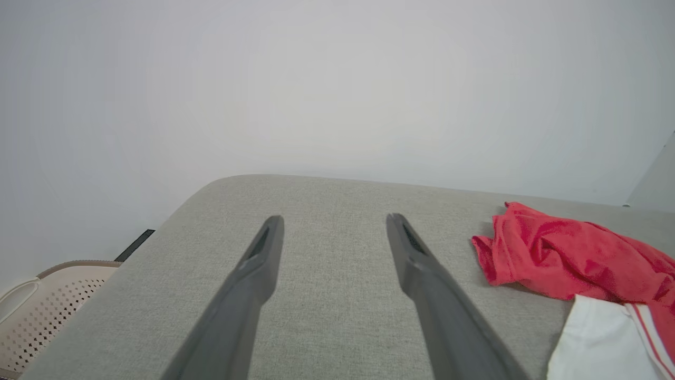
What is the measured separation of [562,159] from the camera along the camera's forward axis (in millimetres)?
550

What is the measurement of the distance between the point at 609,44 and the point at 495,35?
21.7 cm

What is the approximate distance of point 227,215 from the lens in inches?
14.70

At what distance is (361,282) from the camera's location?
10.50 inches

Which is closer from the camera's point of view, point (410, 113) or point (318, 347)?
point (318, 347)

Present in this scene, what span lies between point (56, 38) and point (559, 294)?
3.075 ft

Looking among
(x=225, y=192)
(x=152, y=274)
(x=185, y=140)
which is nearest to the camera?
(x=152, y=274)

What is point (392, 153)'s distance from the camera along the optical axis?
1.895 feet

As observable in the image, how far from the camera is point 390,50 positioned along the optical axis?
47.8 cm

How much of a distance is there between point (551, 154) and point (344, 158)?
455 mm

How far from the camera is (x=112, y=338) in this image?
0.22 m

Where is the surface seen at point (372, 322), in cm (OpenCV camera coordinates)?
(3.4, 12.7, 23.2)

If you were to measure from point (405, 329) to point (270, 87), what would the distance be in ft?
1.60

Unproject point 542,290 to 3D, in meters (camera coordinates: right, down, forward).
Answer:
(0.206, 0.108, 0.247)

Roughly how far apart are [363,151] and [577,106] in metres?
0.44

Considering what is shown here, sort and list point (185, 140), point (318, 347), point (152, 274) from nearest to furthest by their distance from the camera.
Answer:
1. point (318, 347)
2. point (152, 274)
3. point (185, 140)

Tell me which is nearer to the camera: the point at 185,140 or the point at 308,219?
the point at 308,219

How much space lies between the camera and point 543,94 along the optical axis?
492 millimetres

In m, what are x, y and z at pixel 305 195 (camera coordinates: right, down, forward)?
(-0.048, 0.021, 0.412)

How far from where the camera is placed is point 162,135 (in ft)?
1.99

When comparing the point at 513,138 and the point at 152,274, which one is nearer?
the point at 152,274

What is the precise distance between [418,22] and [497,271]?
1.386 ft

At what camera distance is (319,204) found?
0.39 meters
